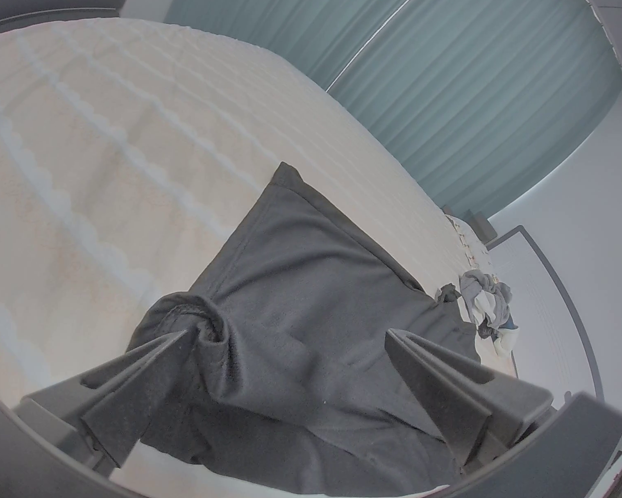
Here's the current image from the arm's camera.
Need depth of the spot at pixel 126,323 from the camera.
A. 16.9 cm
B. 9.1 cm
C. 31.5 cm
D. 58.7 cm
B
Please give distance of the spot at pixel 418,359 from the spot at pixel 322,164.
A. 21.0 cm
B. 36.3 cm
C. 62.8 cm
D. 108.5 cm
B
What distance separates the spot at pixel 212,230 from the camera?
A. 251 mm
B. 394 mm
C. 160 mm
C
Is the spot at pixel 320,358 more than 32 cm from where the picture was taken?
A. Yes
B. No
B
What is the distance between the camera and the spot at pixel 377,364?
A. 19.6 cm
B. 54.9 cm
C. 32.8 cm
A
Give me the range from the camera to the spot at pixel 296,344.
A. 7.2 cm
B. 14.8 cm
B
